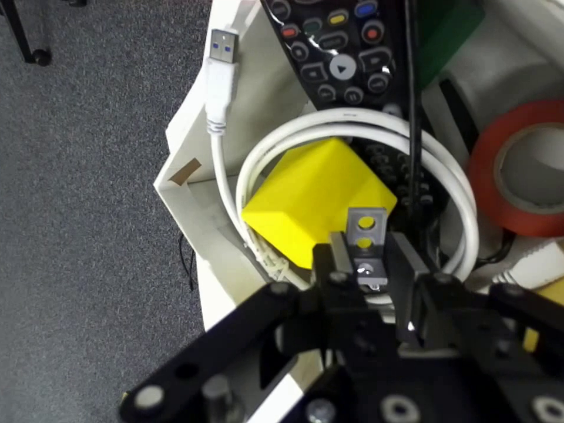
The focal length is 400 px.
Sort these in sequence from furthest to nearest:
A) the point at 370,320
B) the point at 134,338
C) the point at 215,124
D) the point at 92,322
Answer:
the point at 92,322
the point at 134,338
the point at 215,124
the point at 370,320

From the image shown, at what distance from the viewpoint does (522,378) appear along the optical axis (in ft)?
0.251

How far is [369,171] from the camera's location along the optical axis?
0.196 meters

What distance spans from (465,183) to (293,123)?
0.260 feet

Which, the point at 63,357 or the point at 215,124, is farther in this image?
the point at 63,357

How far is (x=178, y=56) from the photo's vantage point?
1358 mm

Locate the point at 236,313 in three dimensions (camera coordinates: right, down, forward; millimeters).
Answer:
(-12, 28, 110)

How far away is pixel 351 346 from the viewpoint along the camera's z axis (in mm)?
91

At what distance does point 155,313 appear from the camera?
1.772 m

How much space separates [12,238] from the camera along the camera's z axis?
245.1 centimetres

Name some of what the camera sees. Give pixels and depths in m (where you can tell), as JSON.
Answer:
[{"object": "small grey metal bracket", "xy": [366, 232], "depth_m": 0.172}, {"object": "white USB cable", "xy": [219, 90]}, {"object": "white cardboard box", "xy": [269, 88], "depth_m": 0.228}, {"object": "yellow faceted block", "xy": [316, 194], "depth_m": 0.181}]

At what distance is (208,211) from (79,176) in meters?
1.857

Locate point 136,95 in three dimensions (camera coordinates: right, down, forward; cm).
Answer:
(-55.1, -43.9, 152.6)

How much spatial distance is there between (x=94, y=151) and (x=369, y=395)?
190.4cm

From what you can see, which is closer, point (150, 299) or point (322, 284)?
point (322, 284)

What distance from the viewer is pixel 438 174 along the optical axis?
173 mm

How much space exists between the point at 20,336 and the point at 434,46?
10.754ft

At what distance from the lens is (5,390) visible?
3.160 meters
